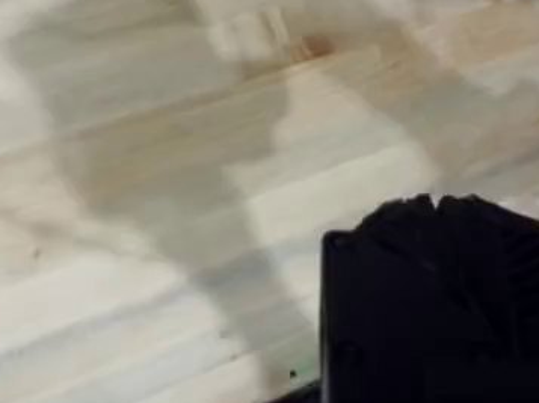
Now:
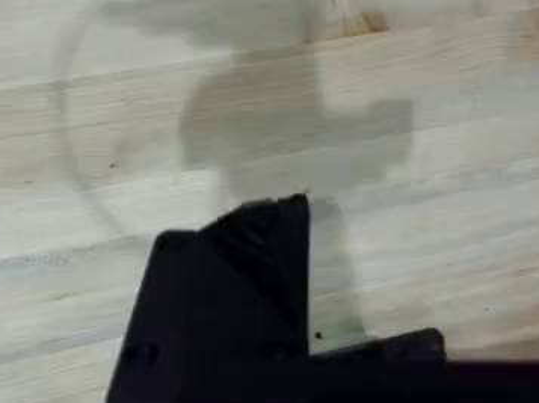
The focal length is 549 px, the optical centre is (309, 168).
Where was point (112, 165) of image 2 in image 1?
[36, 254]
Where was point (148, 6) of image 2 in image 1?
[48, 64]
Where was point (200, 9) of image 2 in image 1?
[114, 59]
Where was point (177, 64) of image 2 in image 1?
[96, 127]
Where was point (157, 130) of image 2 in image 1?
[84, 206]
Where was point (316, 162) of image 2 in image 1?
[271, 206]
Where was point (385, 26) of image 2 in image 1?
[330, 48]
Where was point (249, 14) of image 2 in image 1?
[175, 56]
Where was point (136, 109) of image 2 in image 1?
[53, 187]
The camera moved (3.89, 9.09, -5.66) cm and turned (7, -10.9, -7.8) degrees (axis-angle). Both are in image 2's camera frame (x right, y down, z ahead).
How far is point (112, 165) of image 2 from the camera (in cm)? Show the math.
Match in image 1: (36, 254)
Lens distortion: small
With the camera's turn undone = (36, 254) rotated by (-7, 10.9, 7.8) degrees = (139, 286)
Disparity in y = 286 − 165 = 121 px
Pixels from centre = 286 − 168 = 118 px
Depth = (focal length × move down − pixels from centre × move ahead) ÷ disparity = (549 × 9.09 − 118 × (-5.66)) ÷ 121 = (4990.41 − (-667.88)) ÷ 121 = 5658.29 ÷ 121 = 46.8 cm
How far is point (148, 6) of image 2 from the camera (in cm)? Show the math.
Match in image 1: (48, 64)
Lens distortion: small
With the camera's turn undone = (48, 64) rotated by (-7, 10.9, 7.8) degrees = (180, 112)
Disparity in y = 112 − 6 = 106 px
Pixels from centre = 112 − 168 = -56 px
Depth = (focal length × move down − pixels from centre × move ahead) ÷ disparity = (549 × 9.09 − (-56) × (-5.66)) ÷ 106 = (4990.41 − 316.96) ÷ 106 = 4673.45 ÷ 106 = 44.1 cm
